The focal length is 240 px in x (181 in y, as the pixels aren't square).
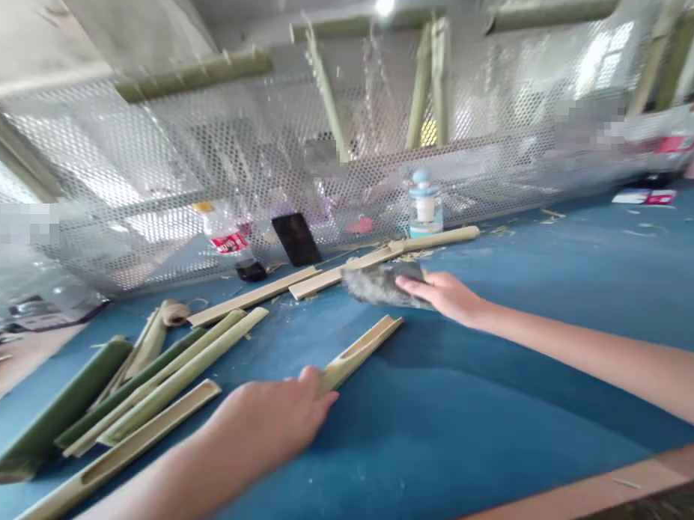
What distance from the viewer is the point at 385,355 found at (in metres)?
0.30

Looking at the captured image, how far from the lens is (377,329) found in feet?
1.07

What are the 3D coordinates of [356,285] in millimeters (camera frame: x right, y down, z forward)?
(14, 46, 321)

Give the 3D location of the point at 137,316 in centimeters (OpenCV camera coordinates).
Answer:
(-46.6, 16.5, 52.8)

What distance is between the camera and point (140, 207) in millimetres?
499

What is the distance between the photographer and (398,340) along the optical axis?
0.32 metres

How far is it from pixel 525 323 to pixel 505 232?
40.4 centimetres

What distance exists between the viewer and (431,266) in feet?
1.58

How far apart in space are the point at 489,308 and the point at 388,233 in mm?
453

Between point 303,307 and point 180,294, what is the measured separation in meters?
0.35

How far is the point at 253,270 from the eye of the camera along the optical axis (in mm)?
554

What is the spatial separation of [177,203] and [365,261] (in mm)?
428

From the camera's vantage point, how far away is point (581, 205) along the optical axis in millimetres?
604

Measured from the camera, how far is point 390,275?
1.029 feet

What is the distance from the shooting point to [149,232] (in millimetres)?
534

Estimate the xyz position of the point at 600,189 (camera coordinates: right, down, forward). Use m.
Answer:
(0.697, -0.255, 0.646)

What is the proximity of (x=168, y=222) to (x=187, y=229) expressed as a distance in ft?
0.12
